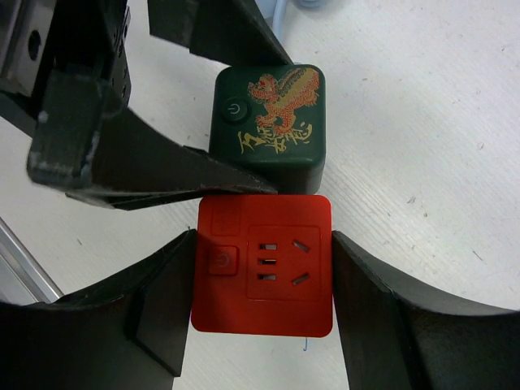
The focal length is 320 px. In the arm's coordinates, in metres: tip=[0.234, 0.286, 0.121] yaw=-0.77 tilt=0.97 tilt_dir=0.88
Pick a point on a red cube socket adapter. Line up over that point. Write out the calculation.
Red cube socket adapter: at (264, 263)
Going straight down, the gripper lands at: (263, 238)
Gap right in the image ≈ 0.003 m
Gap up in the image ≈ -0.010 m
Image right, in the arm's axes = (cos(yaw), sin(yaw)) = (cos(-0.77), sin(-0.77)) = (0.718, -0.696)
Image up, in the arm's axes = (-sin(yaw), cos(yaw)) = (0.696, 0.718)
Move = gap right * image right + gap up * image up = 0.003 * (0.718, -0.696) + (-0.010) * (0.696, 0.718) = (-0.005, -0.009) m
New position = tip + move = (0.234, 0.286) + (-0.005, -0.009) = (0.229, 0.277) m
Distance to move = sqrt((-0.005)^2 + (-0.009)^2) = 0.010 m
Lined up already (within 0.02 m)? 0.010 < 0.02, so yes
